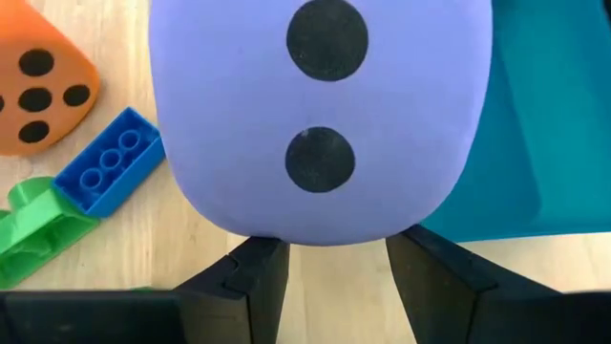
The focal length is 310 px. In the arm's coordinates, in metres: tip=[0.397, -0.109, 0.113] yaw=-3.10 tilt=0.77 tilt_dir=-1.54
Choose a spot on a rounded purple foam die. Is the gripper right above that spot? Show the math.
Rounded purple foam die: at (321, 92)
Spot straight below the gripper: (336, 226)
Offset right in the image ≈ -0.007 m
Offset up in the image ≈ 0.018 m
Image right, in the arm's axes = (cos(yaw), sin(yaw)) = (cos(-3.10), sin(-3.10)) = (-0.999, -0.042)
Image up, in the arm's axes = (-sin(yaw), cos(yaw)) = (0.042, -0.999)
Move = offset right * image right + offset up * image up = -0.007 * (-0.999, -0.042) + 0.018 * (0.042, -0.999) = (0.008, -0.018) m
Goal = tip + move = (0.397, -0.109) + (0.008, -0.018) = (0.405, -0.127) m
Length of the move = sqrt(0.008^2 + (-0.018)^2) = 0.01970 m
Lined up (within 0.02 m)? 0.01970 < 0.02, so yes
